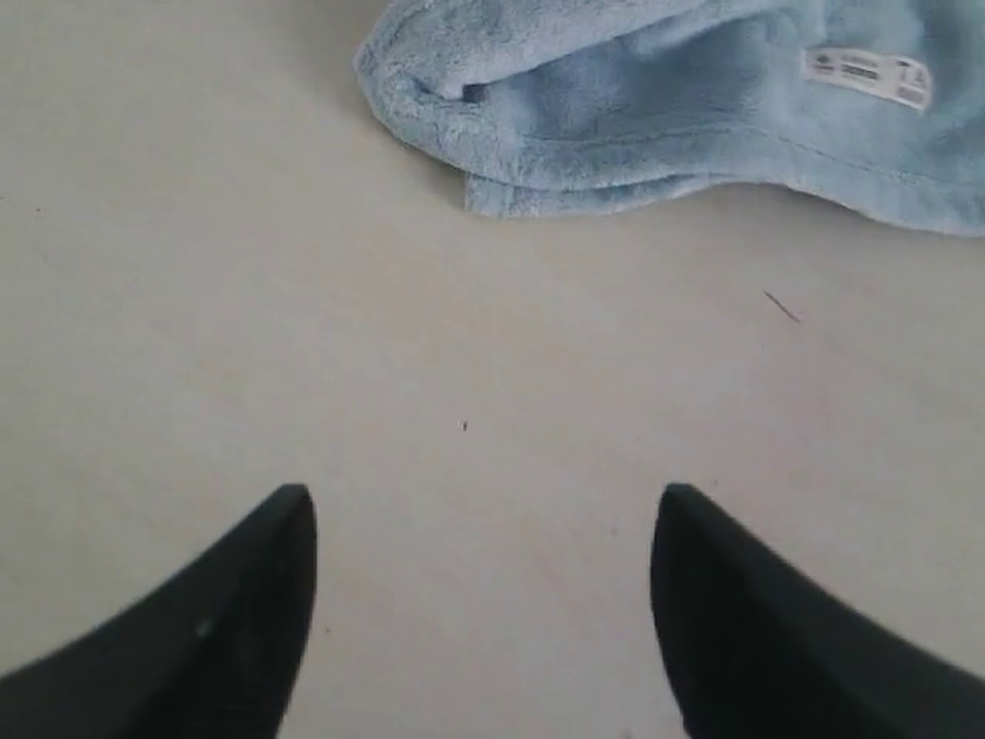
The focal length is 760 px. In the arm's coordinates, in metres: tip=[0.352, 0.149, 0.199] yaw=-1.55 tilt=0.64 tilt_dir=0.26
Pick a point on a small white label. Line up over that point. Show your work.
Small white label: at (894, 77)
Where the gripper would land: (563, 541)
Offset right in the image ≈ 0.150 m
Offset up in the image ≈ 0.203 m
Image right, in the arm's axes = (cos(yaw), sin(yaw)) = (cos(-1.55), sin(-1.55)) = (0.021, -1.000)
Image up, in the arm's axes = (-sin(yaw), cos(yaw)) = (1.000, 0.021)
Move = offset right * image right + offset up * image up = 0.150 * (0.021, -1.000) + 0.203 * (1.000, 0.021) = (0.206, -0.146) m
New position = tip + move = (0.352, 0.149) + (0.206, -0.146) = (0.558, 0.003) m
Distance to move = sqrt(0.206^2 + (-0.146)^2) = 0.252 m
Lined up to begin with (within 0.02 m)? 0.252 >= 0.02, so no
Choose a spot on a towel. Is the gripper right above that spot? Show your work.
Towel: at (570, 107)
Where the gripper would land: (563, 541)
Offset right in the image ≈ 0.006 m
Offset up in the image ≈ 0.200 m
Image right, in the arm's axes = (cos(yaw), sin(yaw)) = (cos(-1.55), sin(-1.55)) = (0.021, -1.000)
Image up, in the arm's axes = (-sin(yaw), cos(yaw)) = (1.000, 0.021)
Move = offset right * image right + offset up * image up = 0.006 * (0.021, -1.000) + 0.200 * (1.000, 0.021) = (0.200, -0.002) m
New position = tip + move = (0.352, 0.149) + (0.200, -0.002) = (0.552, 0.147) m
Distance to move = sqrt(0.200^2 + (-0.002)^2) = 0.200 m
Lined up (within 0.02 m)? 0.200 >= 0.02, so no
